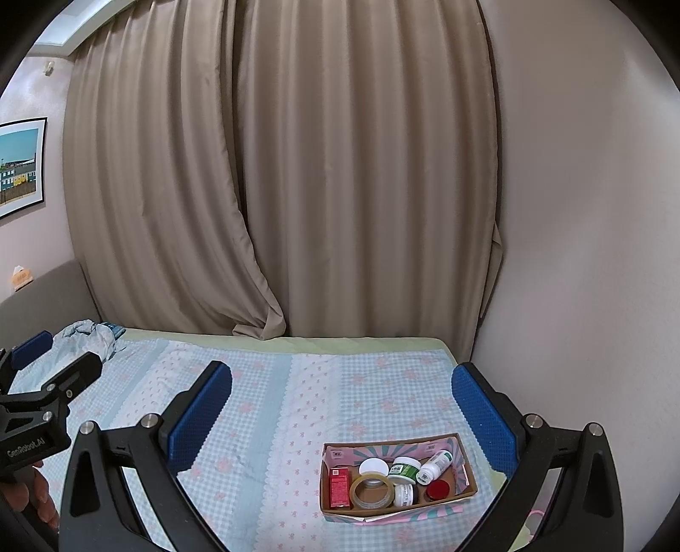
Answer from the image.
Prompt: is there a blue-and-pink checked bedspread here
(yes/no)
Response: yes

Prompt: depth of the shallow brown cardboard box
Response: About 0.385 m from the camera.

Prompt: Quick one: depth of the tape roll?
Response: About 0.434 m from the camera.

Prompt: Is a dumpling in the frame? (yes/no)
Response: no

